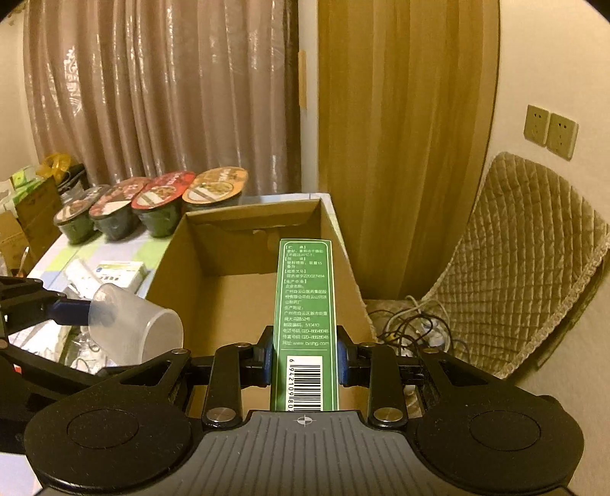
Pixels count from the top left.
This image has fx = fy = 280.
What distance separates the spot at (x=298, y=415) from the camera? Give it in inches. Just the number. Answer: 2.3
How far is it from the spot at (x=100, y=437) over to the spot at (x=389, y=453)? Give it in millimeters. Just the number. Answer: 60
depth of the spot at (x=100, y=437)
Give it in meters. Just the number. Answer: 0.040
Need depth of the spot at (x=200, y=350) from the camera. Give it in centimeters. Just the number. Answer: 36.3
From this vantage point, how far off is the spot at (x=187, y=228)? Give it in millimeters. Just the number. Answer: 408
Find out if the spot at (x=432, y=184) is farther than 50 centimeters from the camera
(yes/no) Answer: yes
